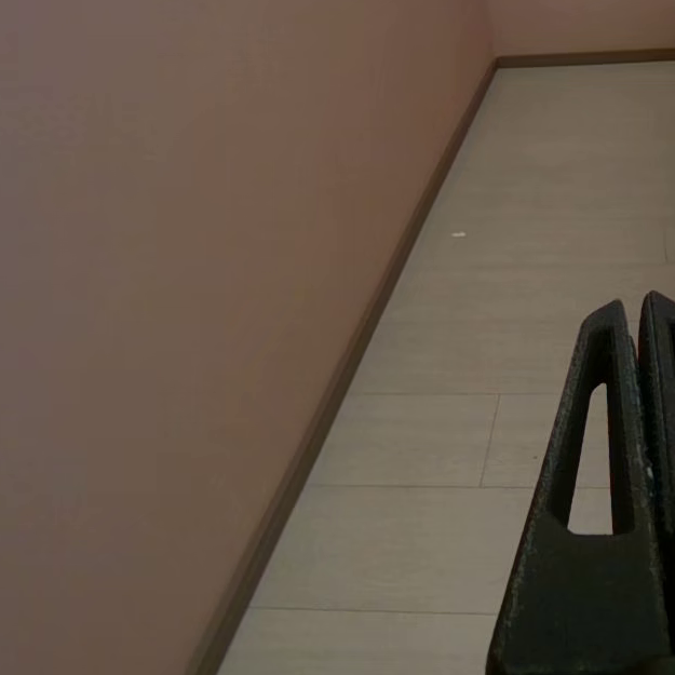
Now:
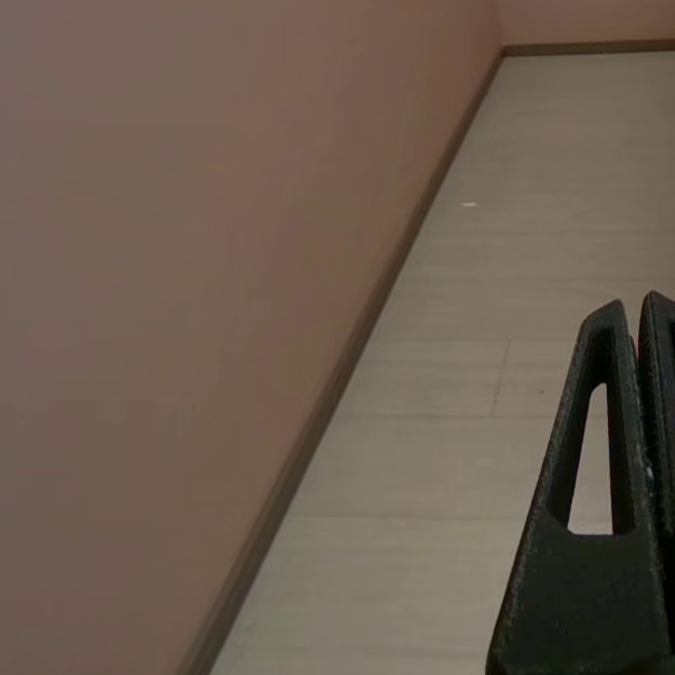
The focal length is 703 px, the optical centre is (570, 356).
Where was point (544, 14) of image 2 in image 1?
[539, 24]
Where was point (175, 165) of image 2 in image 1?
[100, 232]
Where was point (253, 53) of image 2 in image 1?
[201, 91]
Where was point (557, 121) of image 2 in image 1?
[553, 139]
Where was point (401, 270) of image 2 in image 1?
[384, 310]
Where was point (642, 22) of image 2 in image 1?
[641, 31]
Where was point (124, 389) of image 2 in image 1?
[32, 507]
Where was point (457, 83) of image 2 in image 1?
[446, 101]
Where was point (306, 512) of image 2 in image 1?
[270, 606]
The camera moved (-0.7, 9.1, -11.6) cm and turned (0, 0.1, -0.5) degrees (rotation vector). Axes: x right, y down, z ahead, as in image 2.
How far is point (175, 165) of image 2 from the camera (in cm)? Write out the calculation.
In image 1: (100, 232)
Lens distortion: small
Corrected for the turn = (100, 232) rotated by (0, -0.1, 0.5) degrees = (99, 228)
Parallax in x = 99 − 175 = -76 px
Pixels from centre = 99 − 570 = -471 px
Depth = (focal length × move right − pixels from centre × move ahead) ÷ parallax = (703 × (-0.7) − (-471) × (-11.6)) ÷ (-76) = (-492.1 − 5463.6) ÷ (-76) = -5955.7 ÷ (-76) = 78.4 cm
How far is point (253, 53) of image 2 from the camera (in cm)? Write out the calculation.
In image 1: (201, 91)
Lens distortion: small
Corrected for the turn = (201, 91) rotated by (0, -0.1, 0.5) degrees = (202, 88)
Parallax in x = 202 − 253 = -51 px
Pixels from centre = 202 − 570 = -368 px
Depth = (focal length × move right − pixels from centre × move ahead) ÷ parallax = (703 × (-0.7) − (-368) × (-11.6)) ÷ (-51) = (-492.1 − 4268.8) ÷ (-51) = -4760.9 ÷ (-51) = 93.4 cm
